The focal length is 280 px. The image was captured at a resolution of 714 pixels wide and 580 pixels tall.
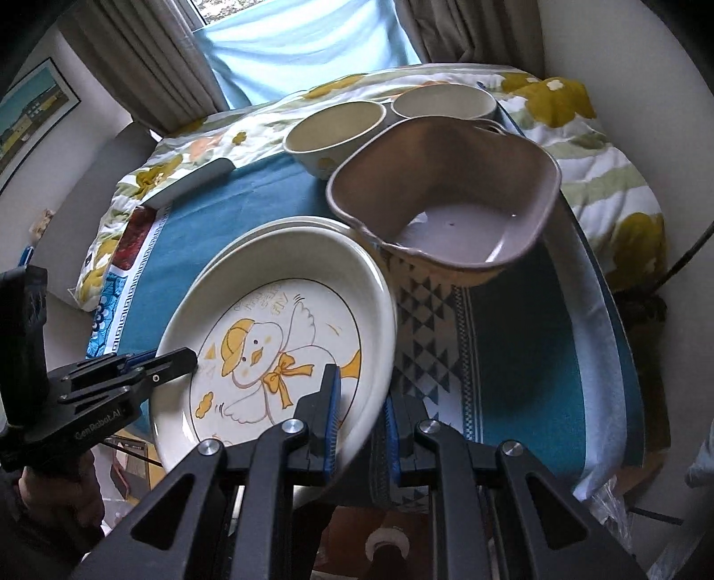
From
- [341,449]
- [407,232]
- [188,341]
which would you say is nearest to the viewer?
[341,449]

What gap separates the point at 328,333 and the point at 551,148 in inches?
26.90

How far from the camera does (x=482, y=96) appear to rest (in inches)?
8.43

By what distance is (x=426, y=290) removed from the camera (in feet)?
0.64

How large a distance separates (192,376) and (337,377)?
0.13 meters

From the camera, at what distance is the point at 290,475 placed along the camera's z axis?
0.207 feet

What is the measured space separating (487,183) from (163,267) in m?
0.42

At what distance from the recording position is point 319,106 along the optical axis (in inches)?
31.63

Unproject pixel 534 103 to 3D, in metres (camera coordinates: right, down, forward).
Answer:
(0.468, -0.535, 0.463)

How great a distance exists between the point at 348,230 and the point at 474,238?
0.11m

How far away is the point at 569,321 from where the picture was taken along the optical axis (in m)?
0.15

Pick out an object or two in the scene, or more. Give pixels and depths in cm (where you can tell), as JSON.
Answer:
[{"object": "floral bedspread", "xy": [602, 147]}, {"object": "mauve square bowl", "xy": [451, 200], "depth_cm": 22.3}]

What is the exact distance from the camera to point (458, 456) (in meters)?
0.06

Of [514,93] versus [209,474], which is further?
[514,93]

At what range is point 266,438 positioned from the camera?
0.07 m

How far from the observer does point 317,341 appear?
5.75 inches

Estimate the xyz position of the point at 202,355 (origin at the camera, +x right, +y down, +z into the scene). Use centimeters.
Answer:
(-11.2, 3.7, 17.2)

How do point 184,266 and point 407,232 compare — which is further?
point 184,266
